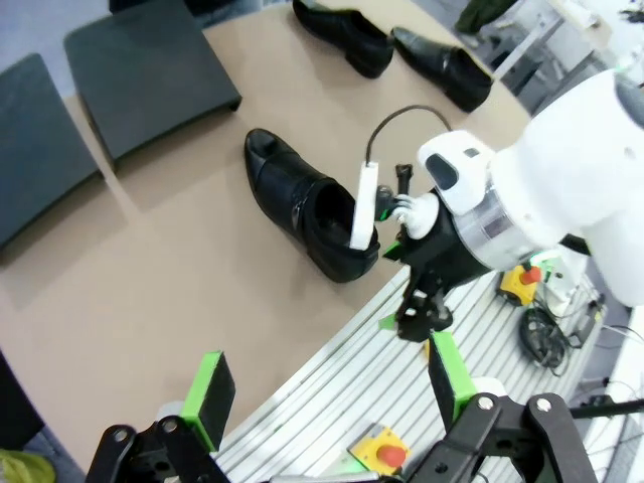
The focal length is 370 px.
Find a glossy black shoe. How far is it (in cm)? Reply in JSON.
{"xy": [307, 206], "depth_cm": 46.5}
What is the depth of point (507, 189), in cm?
24.3
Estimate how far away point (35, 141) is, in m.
0.373
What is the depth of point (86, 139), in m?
0.477
